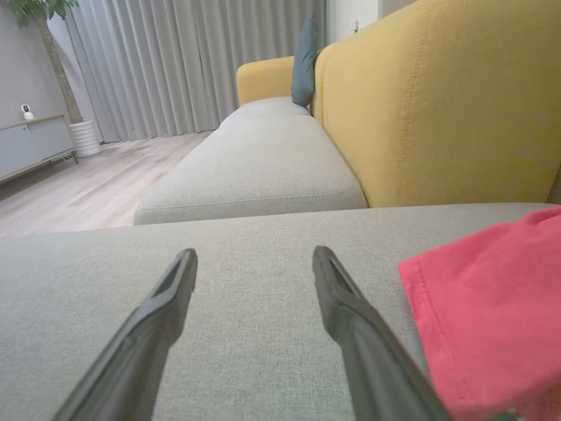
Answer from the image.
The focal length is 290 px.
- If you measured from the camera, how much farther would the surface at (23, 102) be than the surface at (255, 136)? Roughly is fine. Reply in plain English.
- Close to 144 centimetres.
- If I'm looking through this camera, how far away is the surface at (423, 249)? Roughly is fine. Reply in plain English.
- About 33 centimetres from the camera.
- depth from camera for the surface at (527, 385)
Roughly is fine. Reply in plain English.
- The camera is 14 centimetres from the surface at (527, 385).
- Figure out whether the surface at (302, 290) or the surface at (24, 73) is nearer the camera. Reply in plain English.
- Looks like the surface at (302, 290).
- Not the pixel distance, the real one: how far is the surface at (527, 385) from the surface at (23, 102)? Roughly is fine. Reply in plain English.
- Roughly 371 centimetres.
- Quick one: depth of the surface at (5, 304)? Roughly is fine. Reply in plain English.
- Around 29 centimetres.
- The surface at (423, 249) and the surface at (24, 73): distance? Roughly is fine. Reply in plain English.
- roughly 372 centimetres
